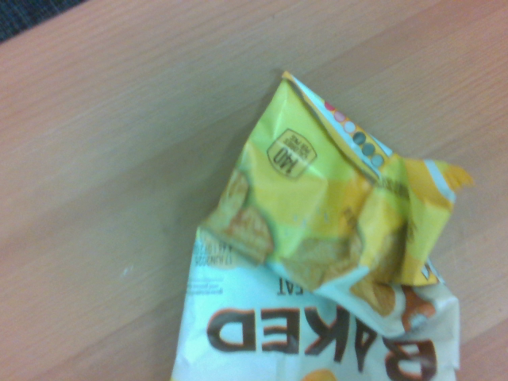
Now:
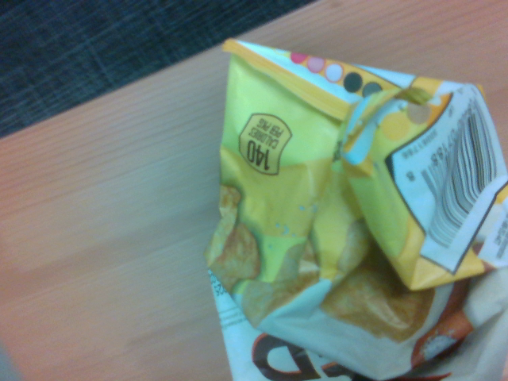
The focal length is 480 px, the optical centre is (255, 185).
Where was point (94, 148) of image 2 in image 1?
out of view
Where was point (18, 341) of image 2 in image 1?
out of view
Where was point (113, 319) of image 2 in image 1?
out of view
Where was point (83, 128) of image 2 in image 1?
out of view
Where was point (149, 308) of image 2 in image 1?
out of view
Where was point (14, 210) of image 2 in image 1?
out of view
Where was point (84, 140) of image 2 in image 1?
out of view
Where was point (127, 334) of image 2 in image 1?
out of view
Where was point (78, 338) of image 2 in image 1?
out of view
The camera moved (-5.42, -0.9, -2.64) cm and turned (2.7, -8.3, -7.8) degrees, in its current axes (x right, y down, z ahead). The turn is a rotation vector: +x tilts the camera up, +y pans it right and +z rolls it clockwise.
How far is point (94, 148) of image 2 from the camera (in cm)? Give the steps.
Same point in image 1: out of view, so can't triangulate
Estimated depth ≈ 23.7 cm
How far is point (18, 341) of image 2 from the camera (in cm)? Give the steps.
Same point in image 1: out of view, so can't triangulate
Estimated depth ≈ 25.7 cm
